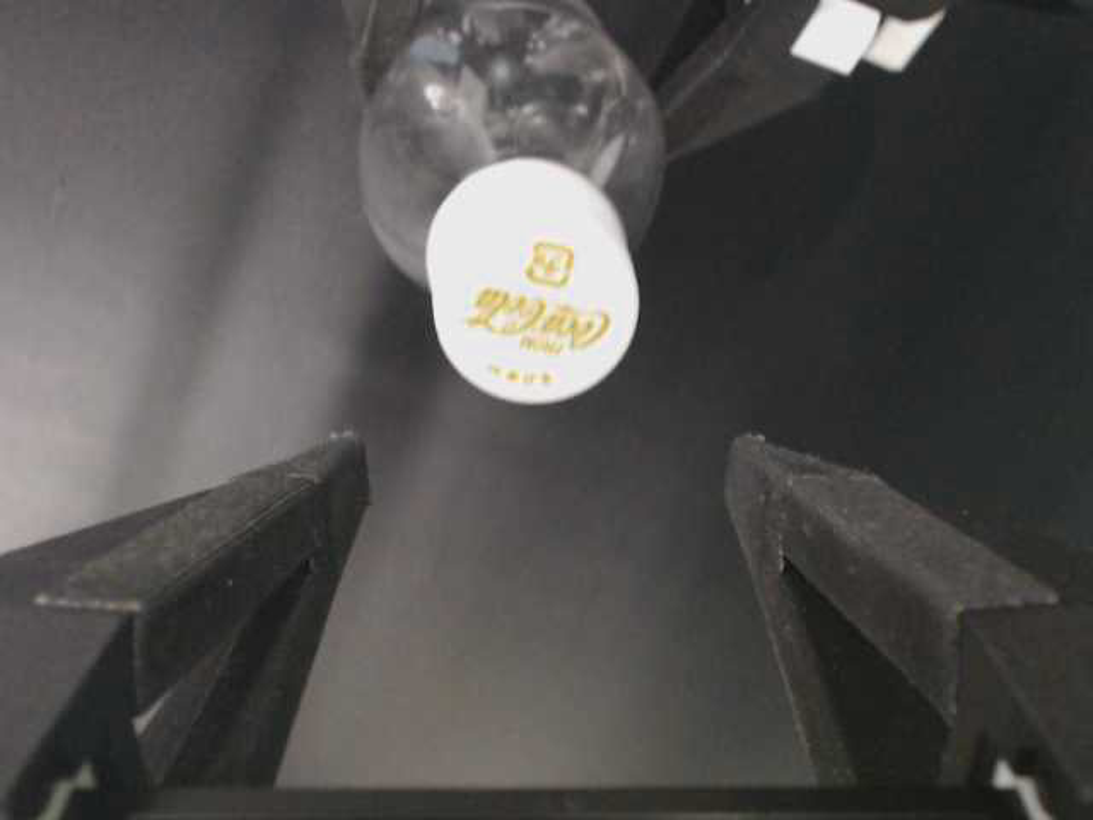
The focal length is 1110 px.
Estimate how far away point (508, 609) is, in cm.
37.4
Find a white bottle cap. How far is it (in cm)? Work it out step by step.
Location: (533, 286)
Opposite edges: (510, 162), (553, 402)
Size in the image = √((553 - 510)² + (402 - 162)²) = 244 px
True size ≈ 3.6 cm
Depth = focal length · true size / size in the image = 1110 · 3.6 / 244 = 16.4 cm
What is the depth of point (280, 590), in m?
0.131
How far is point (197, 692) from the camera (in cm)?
12.2
